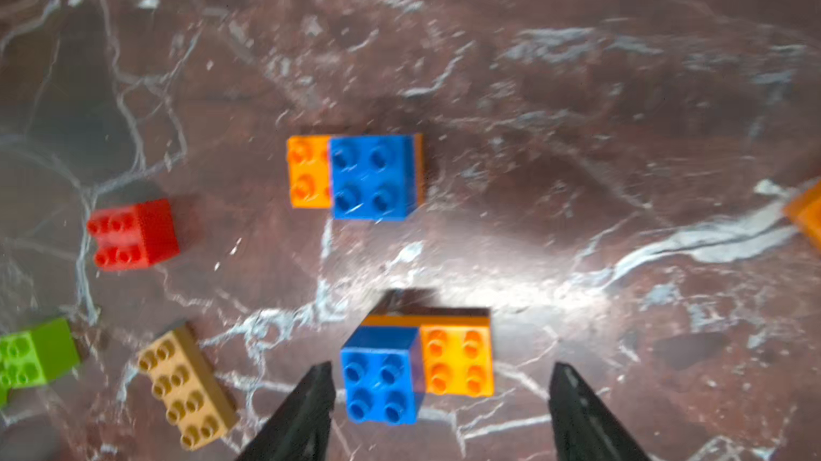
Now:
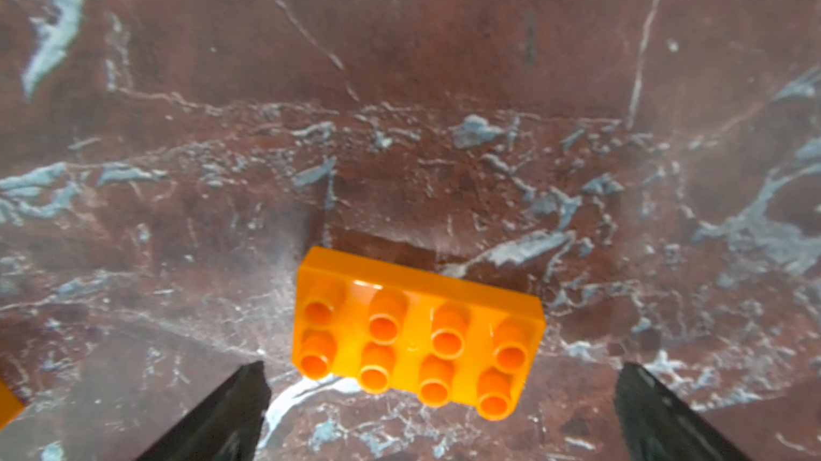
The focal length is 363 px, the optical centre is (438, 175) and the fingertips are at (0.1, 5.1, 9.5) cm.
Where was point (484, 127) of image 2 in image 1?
out of view
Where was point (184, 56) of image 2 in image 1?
out of view
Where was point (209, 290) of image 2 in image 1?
[637, 144]
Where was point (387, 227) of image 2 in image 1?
[805, 130]
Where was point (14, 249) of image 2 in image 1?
[510, 78]
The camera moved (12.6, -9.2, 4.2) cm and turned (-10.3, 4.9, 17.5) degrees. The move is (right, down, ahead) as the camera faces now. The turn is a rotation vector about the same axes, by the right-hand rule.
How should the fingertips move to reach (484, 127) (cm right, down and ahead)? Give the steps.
Match in image 1: out of view, so can't triangulate
Estimated depth ~ 8.5 cm
Right of the camera = (x - centre x) * depth / focal length = (484 - 438) * 8.5 / 363 = 1.1 cm
Down from the camera = (y - centre y) * depth / focal length = (127 - 175) * 8.5 / 363 = -1.1 cm
From the fingertips = (right, down, depth) - fingertips = (1.1, -1.1, 8.5) - (0.1, 5.1, 9.5) = (1.0, -6.2, -1.0) cm
Between the fingers? no
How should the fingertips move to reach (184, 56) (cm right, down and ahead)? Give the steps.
Match in image 1: out of view, so can't triangulate
Estimated depth ~ 8.4 cm
Right of the camera ~ -5.9 cm
Down from the camera ~ -2.6 cm
From the fingertips = (right, down, depth) - fingertips = (-5.9, -2.6, 8.4) - (0.1, 5.1, 9.5) = (-6.0, -7.7, -1.1) cm
Between the fingers? no
